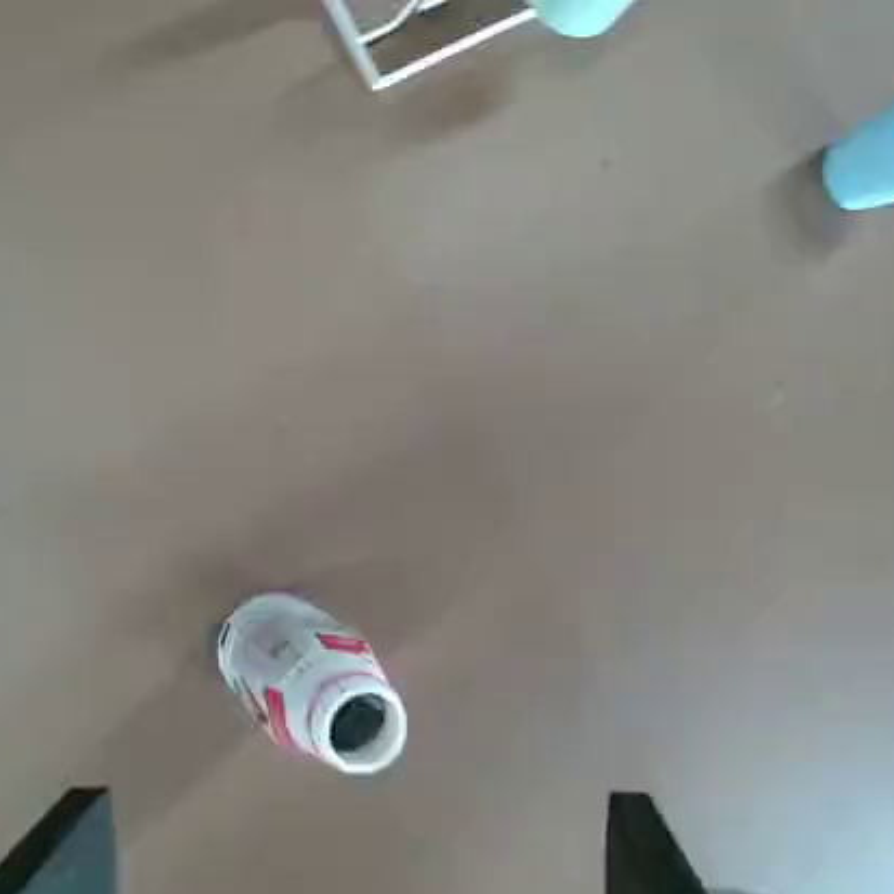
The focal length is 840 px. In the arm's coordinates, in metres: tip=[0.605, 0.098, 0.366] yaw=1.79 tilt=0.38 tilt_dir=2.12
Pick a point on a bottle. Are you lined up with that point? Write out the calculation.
Bottle: at (312, 685)
Spot straight below the gripper: (191, 612)
Gap right in the image ≈ 0.036 m
Gap up in the image ≈ -0.015 m
Image right, in the arm's axes = (cos(yaw), sin(yaw)) = (cos(1.79), sin(1.79)) = (-0.217, 0.976)
Image up, in the arm's axes = (-sin(yaw), cos(yaw)) = (-0.976, -0.217)
Move = gap right × image right + gap up × image up = 0.036 × (-0.217, 0.976) + (-0.015) × (-0.976, -0.217) = (0.007, 0.038) m
New position = tip + move = (0.605, 0.098) + (0.007, 0.038) = (0.612, 0.136) m
Distance to move = √(0.007² + 0.038²) = 0.039 m
Lined up (within 0.02 m)? 0.039 ≥ 0.02, so no
